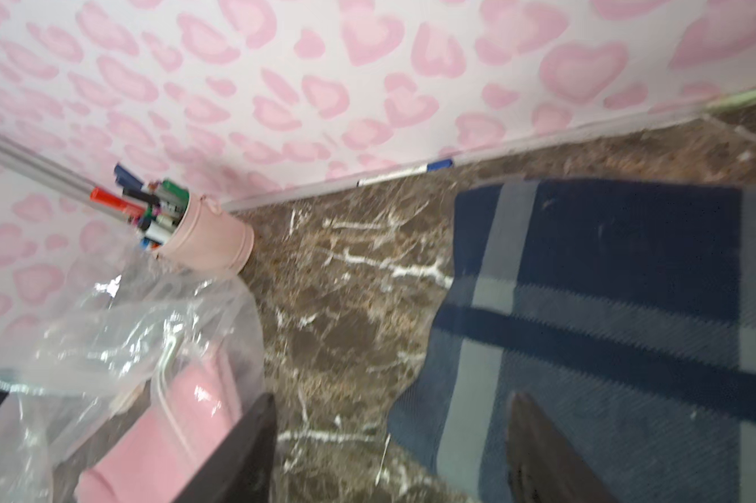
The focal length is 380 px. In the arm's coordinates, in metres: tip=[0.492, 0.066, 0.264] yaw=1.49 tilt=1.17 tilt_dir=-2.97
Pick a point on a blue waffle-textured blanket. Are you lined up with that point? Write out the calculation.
Blue waffle-textured blanket: at (713, 328)
Where the gripper would land, going straight down: (544, 465)
Gap right in the image ≈ 0.100 m
Gap up in the image ≈ 0.054 m
Image right, in the arm's axes = (cos(yaw), sin(yaw)) = (cos(1.49), sin(1.49)) = (0.081, 0.997)
Image up, in the arm's axes = (-sin(yaw), cos(yaw)) = (-0.997, 0.081)
Move = gap right * image right + gap up * image up = 0.100 * (0.081, 0.997) + 0.054 * (-0.997, 0.081) = (-0.046, 0.104) m
Target = tip + move = (0.492, 0.066) + (-0.046, 0.104) = (0.446, 0.170) m
Length of the move = sqrt((-0.046)^2 + 0.104^2) = 0.114 m
Lined up (within 0.02 m)? 0.114 >= 0.02, so no
